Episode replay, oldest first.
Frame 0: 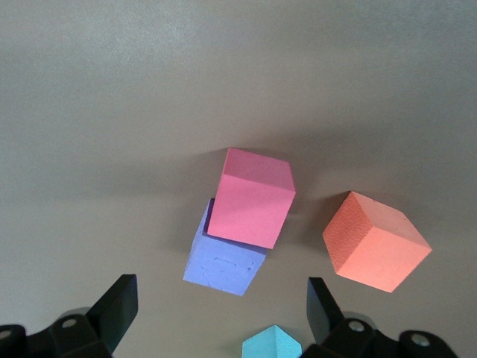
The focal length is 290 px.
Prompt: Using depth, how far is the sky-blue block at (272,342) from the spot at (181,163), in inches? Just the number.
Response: 10.5

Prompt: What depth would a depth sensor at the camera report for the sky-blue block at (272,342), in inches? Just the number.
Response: 14.9

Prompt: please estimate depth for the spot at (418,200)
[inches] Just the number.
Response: 11.6

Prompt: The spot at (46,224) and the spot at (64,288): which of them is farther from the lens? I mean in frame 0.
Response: spot at (64,288)

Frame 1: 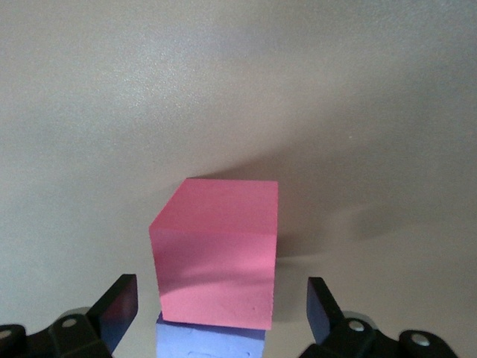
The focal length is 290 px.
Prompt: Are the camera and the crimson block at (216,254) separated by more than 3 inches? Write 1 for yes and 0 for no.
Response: 1

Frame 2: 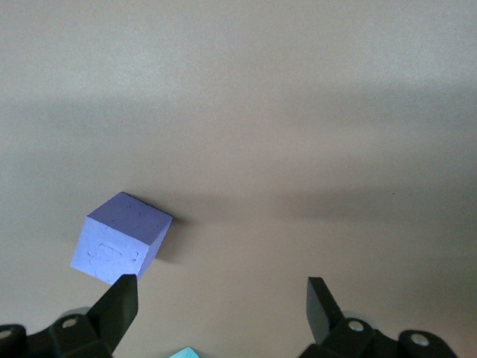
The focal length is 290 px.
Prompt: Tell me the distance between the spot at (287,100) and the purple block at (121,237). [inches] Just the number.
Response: 7.4

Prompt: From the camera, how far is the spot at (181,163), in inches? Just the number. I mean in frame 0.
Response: 11.2

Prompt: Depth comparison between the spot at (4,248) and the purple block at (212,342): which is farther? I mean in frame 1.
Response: spot at (4,248)

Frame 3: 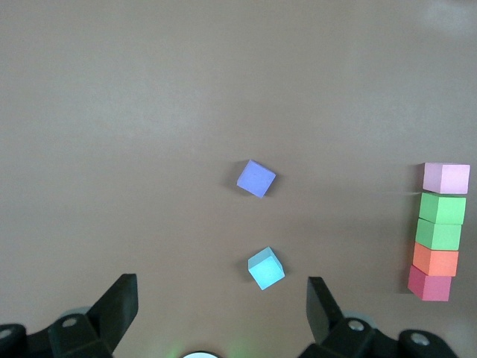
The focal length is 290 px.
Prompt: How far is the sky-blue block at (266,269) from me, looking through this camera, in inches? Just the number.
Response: 25.4

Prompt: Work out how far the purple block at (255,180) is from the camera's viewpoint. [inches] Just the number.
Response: 24.2

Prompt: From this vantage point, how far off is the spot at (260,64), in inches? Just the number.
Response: 25.2

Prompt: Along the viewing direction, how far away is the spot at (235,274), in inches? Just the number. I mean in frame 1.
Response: 5.4

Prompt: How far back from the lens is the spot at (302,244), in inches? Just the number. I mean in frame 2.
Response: 11.8

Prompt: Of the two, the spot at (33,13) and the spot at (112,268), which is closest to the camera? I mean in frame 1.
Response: spot at (33,13)

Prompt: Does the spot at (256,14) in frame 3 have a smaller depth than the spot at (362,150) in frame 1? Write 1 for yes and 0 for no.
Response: 0

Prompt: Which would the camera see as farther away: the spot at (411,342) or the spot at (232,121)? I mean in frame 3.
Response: spot at (232,121)

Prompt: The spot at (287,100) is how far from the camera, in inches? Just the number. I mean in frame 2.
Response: 10.1

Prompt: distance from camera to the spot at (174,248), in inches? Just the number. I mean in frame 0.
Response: 13.2

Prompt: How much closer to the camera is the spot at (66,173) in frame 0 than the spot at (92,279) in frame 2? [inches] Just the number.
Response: 2.0

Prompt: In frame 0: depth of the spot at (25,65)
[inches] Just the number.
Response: 9.7

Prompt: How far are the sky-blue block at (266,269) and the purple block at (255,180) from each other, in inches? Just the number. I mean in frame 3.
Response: 8.0

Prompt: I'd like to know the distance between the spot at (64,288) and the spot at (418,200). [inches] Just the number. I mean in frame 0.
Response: 17.3

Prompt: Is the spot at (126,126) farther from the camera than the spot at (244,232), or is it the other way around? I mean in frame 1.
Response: spot at (126,126)

